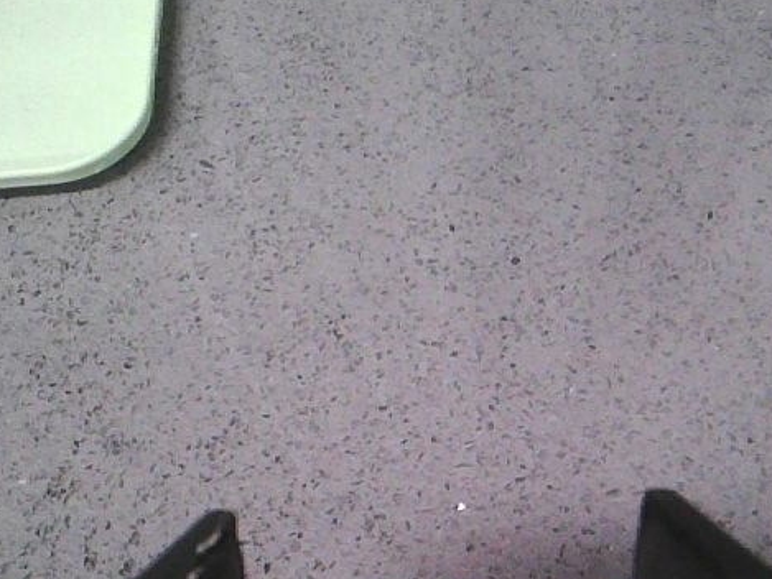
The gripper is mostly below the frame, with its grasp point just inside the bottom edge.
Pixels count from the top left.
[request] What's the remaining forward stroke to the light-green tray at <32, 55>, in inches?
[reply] roughly 10.3in
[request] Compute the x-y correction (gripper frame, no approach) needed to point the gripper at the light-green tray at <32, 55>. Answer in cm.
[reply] left: 17.2cm / up: 6.2cm
